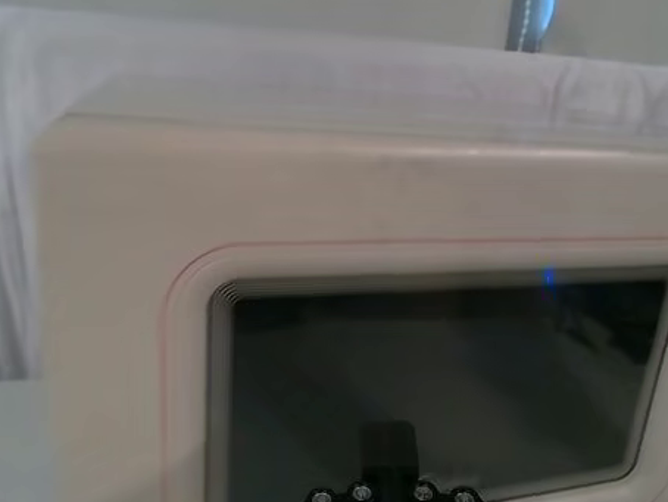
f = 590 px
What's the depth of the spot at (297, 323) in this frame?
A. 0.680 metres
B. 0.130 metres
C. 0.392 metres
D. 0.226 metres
D. 0.226 metres
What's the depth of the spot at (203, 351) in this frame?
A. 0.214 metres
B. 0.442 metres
A. 0.214 metres
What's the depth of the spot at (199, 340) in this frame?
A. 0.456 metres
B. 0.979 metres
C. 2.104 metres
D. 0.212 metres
D. 0.212 metres
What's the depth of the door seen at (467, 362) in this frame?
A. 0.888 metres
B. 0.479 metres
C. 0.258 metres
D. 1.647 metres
C. 0.258 metres
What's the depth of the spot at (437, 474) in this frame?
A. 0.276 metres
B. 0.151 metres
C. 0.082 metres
A. 0.276 metres
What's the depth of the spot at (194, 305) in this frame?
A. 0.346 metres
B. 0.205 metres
B. 0.205 metres
